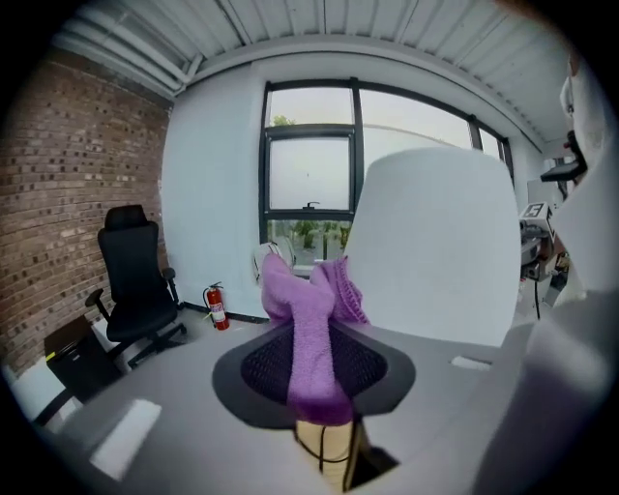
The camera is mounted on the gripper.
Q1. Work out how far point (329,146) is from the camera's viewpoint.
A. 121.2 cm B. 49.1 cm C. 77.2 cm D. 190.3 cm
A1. A

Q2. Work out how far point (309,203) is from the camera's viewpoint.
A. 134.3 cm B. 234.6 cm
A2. A

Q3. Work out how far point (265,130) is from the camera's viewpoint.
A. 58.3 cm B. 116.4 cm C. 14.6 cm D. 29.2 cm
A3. B

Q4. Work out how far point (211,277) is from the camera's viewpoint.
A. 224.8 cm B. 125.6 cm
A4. B

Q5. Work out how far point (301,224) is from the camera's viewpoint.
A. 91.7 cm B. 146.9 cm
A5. B

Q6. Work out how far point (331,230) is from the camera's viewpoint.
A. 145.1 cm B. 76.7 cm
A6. A

